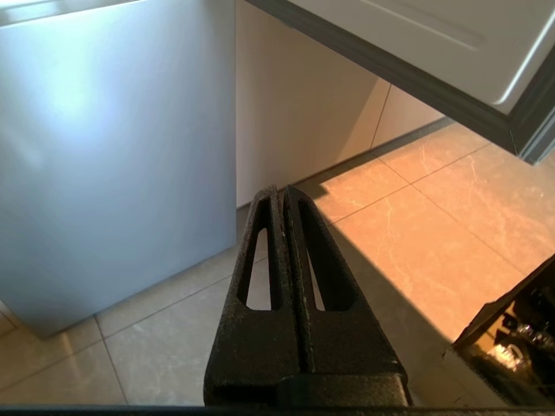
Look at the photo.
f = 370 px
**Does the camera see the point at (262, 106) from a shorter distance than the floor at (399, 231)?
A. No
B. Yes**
B.

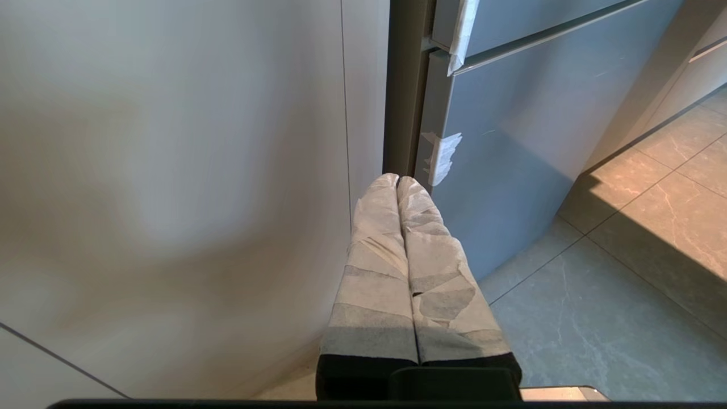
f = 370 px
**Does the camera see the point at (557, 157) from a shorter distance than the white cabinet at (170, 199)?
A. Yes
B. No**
B.

